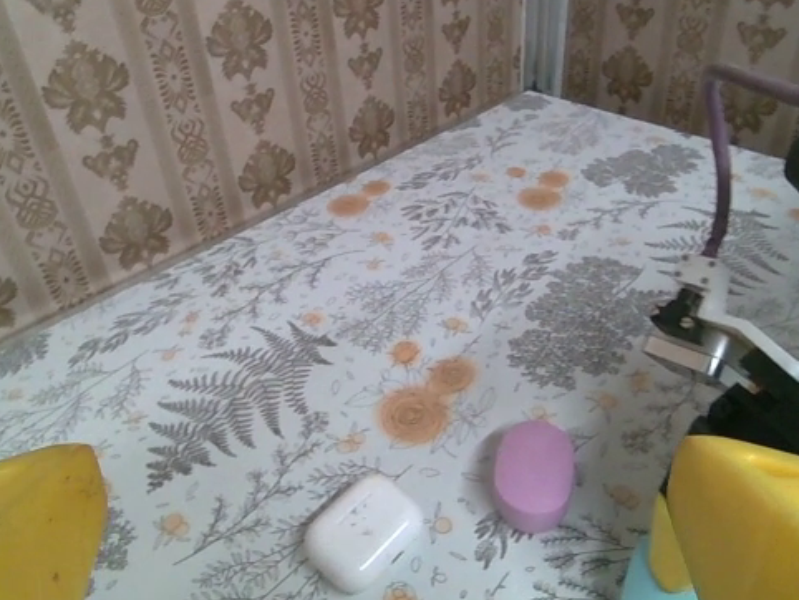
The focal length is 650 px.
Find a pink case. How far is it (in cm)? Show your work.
Pixel: (534, 474)
Opposite edges: (532, 420), (532, 534)
Apparent size = 534 - 420 = 114 px
Physical size: about 6.0 cm
Distance = focal length * physical size / apparent size = 650 * 6.0 / 114 = 34.2 cm
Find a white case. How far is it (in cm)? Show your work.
Pixel: (362, 532)
Opposite edges: (321, 572), (402, 491)
Apparent size = sqrt((402 - 321)^2 + (572 - 491)^2) = 115 px
Physical size: about 5.6 cm
Distance = focal length * physical size / apparent size = 650 * 5.6 / 115 = 31.7 cm
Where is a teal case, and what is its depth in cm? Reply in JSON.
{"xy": [645, 595], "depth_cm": 27.5}
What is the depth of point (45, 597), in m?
0.08
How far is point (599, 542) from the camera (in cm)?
32.9
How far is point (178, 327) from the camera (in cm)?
50.1
